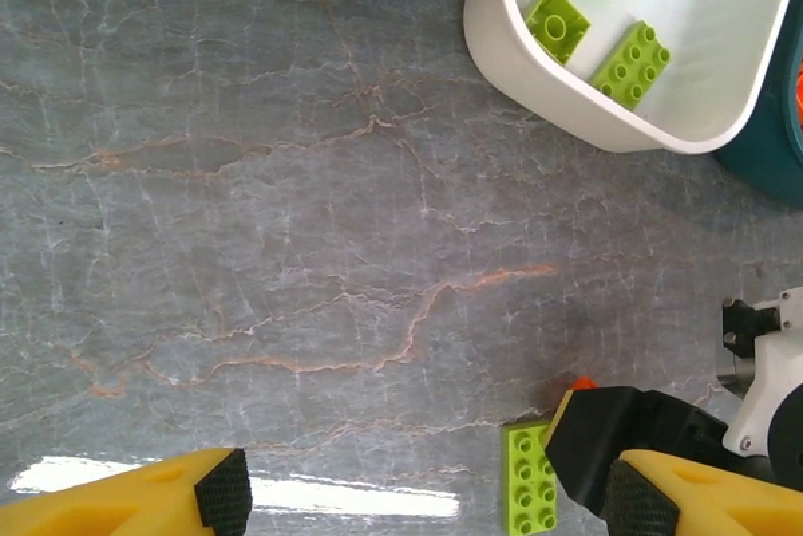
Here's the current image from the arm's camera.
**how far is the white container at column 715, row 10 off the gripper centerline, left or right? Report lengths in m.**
right by 0.18 metres

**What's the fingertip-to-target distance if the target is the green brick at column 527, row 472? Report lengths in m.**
~0.23 metres

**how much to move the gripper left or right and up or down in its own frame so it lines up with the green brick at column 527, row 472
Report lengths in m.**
right by 0.06 metres, then down by 0.16 metres

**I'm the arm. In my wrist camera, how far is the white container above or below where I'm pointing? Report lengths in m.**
up by 0.08 metres

